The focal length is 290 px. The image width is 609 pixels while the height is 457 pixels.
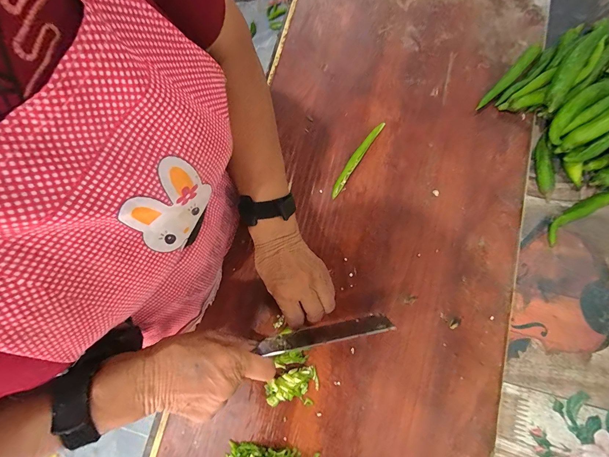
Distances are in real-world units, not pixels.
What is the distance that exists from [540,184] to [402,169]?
7.77 inches

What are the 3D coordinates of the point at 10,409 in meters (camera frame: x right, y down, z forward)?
(-0.216, 0.133, 0.212)

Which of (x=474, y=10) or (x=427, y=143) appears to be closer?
(x=427, y=143)

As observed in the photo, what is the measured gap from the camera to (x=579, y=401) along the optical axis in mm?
358

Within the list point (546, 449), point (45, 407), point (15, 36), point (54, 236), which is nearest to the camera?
point (15, 36)

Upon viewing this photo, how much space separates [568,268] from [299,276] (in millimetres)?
372

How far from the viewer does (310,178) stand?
1.400 feet

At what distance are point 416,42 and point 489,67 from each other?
0.12m

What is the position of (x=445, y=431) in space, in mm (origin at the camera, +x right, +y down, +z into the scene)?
(169, 244, 346)

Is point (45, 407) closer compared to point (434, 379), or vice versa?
point (45, 407)

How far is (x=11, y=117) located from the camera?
5.16 inches

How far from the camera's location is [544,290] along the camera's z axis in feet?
1.27

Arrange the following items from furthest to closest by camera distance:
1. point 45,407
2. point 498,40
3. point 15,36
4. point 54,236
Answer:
point 498,40 > point 45,407 > point 54,236 > point 15,36

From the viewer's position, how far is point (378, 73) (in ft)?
1.48

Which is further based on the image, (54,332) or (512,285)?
(512,285)

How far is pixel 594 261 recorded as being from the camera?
0.39m

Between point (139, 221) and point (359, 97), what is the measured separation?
37.6 centimetres

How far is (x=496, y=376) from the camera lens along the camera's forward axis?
14.24 inches

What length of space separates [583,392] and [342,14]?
0.63 m

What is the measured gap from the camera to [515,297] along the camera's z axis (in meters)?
0.39

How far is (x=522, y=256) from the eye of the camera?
1.295 ft

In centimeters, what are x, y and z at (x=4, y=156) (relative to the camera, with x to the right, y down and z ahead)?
(-13.5, -3.2, 13.0)

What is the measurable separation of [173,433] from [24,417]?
0.669 ft
